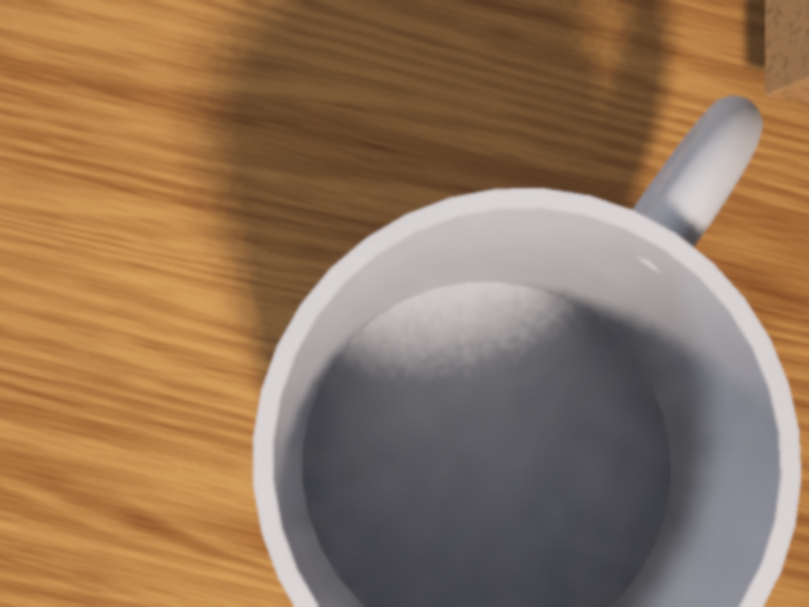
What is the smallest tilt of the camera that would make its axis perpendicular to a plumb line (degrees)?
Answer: 83
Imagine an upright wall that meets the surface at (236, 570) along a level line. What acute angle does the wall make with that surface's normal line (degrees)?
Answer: 0
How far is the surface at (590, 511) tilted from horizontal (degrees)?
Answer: 0
